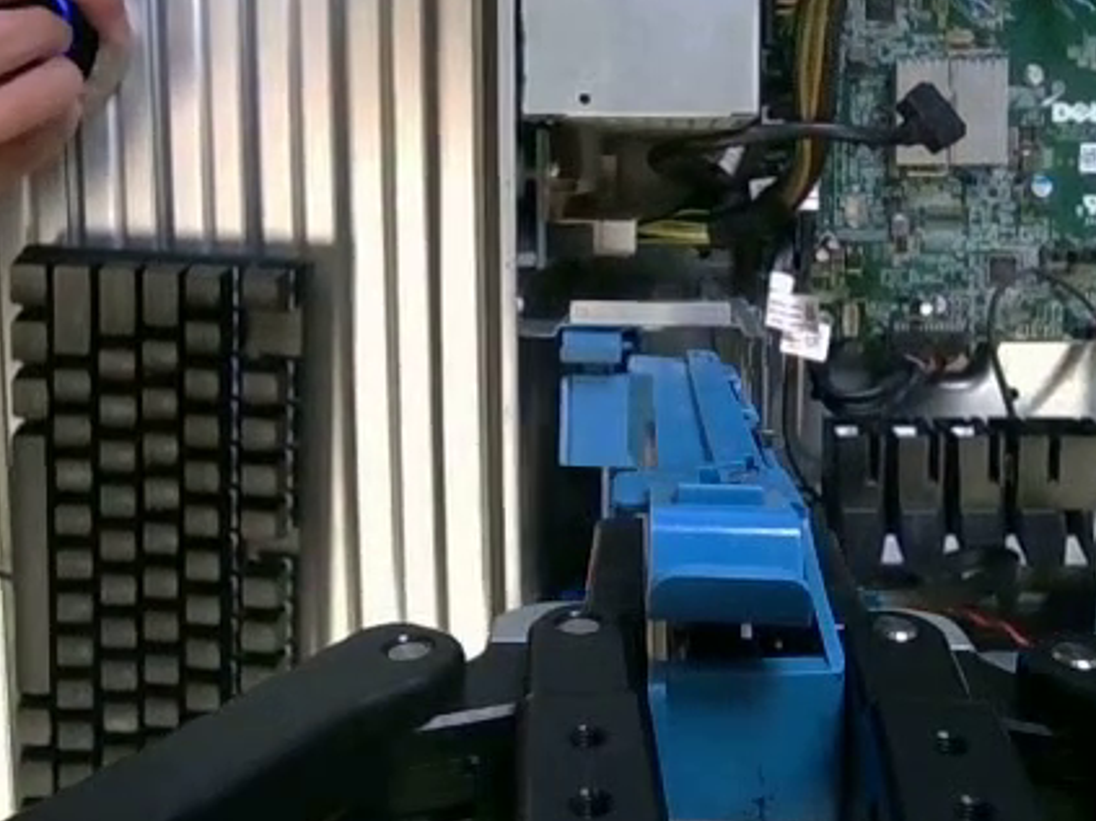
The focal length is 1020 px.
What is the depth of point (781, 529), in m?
0.116
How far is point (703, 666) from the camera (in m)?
0.108
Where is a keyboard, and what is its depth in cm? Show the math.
Location: (161, 361)
Edge pixels: (11, 527), (296, 527)
Size in pixels = 296 − 11 = 285 px
Real size ≈ 12.2 cm
Depth = focal length × real size ÷ size in pixels = 1020 × 12.2 ÷ 285 = 43.7 cm
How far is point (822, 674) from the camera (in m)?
0.105
